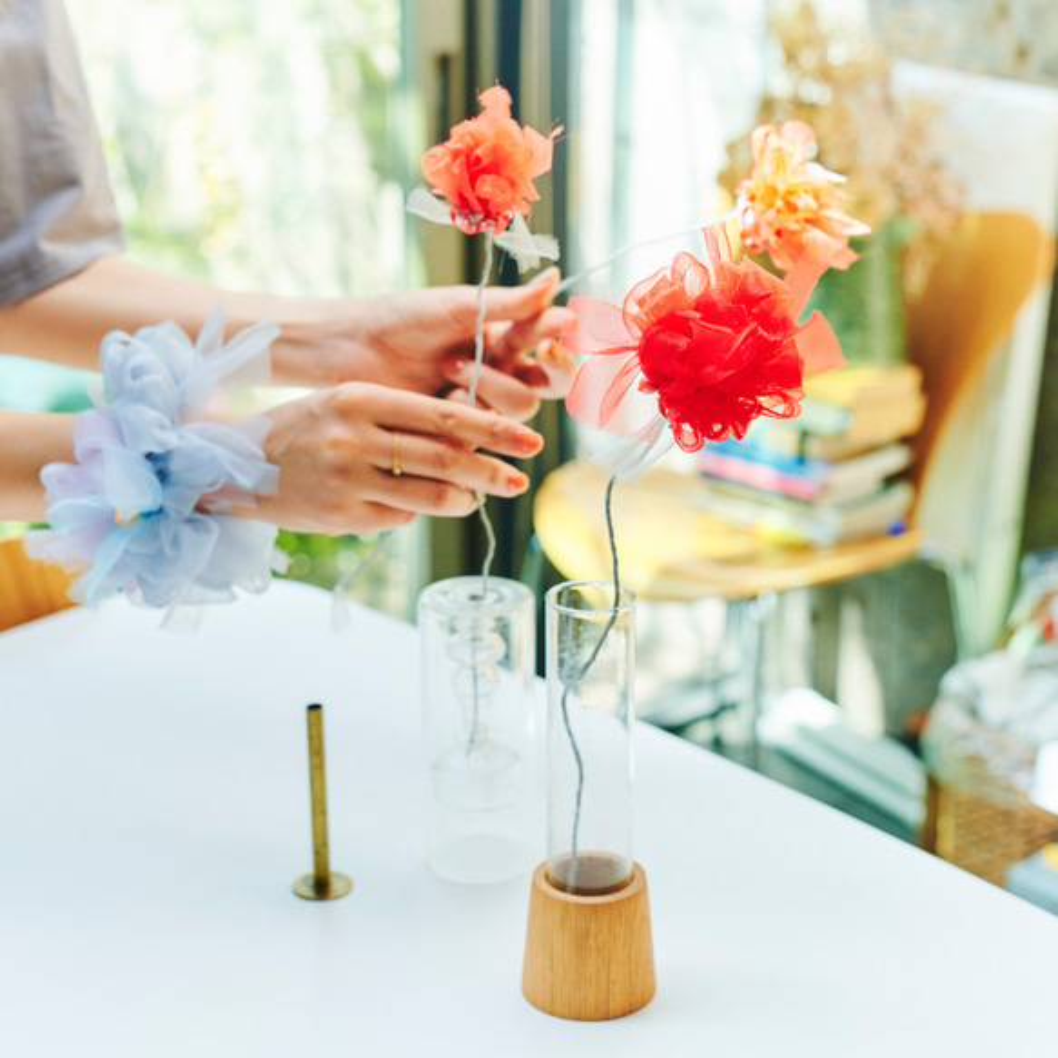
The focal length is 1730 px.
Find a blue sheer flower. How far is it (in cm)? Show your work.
Pixel: (162, 474)
Edge pixels: (137, 601), (213, 318)
Size in the image = √((213 - 137)² + (601 - 318)²) = 293 px
True size ≈ 16.6 cm
Distance from the camera = focal length × true size / size in the image = 1730 × 16.6 / 293 = 98.0 cm
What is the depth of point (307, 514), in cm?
99.3
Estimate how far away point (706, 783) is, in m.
1.080
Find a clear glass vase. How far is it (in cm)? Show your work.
Pixel: (590, 737)
Edge pixels: (590, 581), (590, 893)
Size in the image = 893 - 581 = 312 px
True size ≈ 15.7 cm
Distance from the camera = focal length × true size / size in the image = 1730 × 15.7 / 312 = 87.1 cm
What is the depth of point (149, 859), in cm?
99.8
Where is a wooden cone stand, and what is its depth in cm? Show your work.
Pixel: (588, 951)
Edge pixels: (583, 1020), (592, 897)
Size in the image = √((592 - 583)² + (1020 - 897)²) = 123 px
True size ≈ 6.2 cm
Distance from the camera = focal length × true size / size in the image = 1730 × 6.2 / 123 = 87.2 cm
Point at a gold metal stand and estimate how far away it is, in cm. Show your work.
Pixel: (320, 844)
Edge pixels: (314, 706), (323, 899)
Size in the image = √((323 - 314)² + (899 - 706)²) = 193 px
True size ≈ 10.8 cm
Distance from the camera = focal length × true size / size in the image = 1730 × 10.8 / 193 = 96.8 cm
